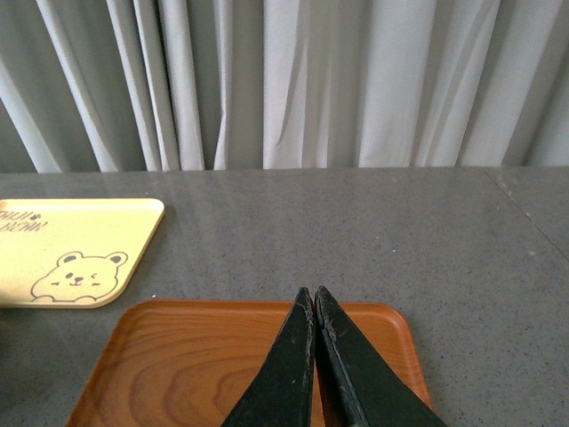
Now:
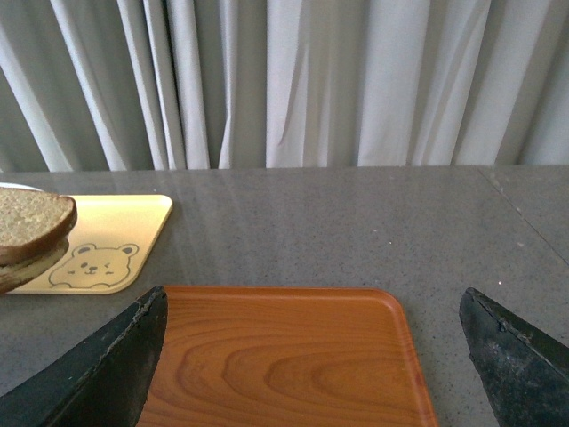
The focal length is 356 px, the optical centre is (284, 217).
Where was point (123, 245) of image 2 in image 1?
[111, 254]
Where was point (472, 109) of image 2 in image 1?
[479, 109]
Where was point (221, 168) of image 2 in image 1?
[217, 169]
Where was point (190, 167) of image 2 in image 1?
[184, 168]
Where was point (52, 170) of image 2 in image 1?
[39, 171]
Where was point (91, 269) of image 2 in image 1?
[76, 280]
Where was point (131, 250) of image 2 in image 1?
[119, 259]
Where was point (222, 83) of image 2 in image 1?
[217, 80]
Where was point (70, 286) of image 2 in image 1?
[53, 299]
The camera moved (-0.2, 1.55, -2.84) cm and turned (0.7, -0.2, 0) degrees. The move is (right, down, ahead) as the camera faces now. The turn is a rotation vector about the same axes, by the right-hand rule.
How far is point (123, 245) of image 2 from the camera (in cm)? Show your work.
In image 1: (111, 254)
Lens distortion: small
Without the rotation = (111, 254) rotated by (-0.7, 0.2, 0) degrees = (112, 258)
Disparity in y = 258 − 245 = 13 px
Pixels from centre = 258 − 217 = 41 px
Depth = (focal length × move down − pixels from centre × move ahead) / disparity = (356 × 1.55 − 41 × (-2.84)) / 13 = (551.8 − (-116.44)) / 13 = 668.24 / 13 = 51.4 cm
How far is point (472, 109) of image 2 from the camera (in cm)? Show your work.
In image 1: (479, 109)
Lens distortion: small
Without the rotation = (479, 109) rotated by (-0.7, 0.2, 0) degrees = (480, 114)
Disparity in x = 480 − 472 = 8 px, too small to triangulate
Depth ≈ 64.0 cm
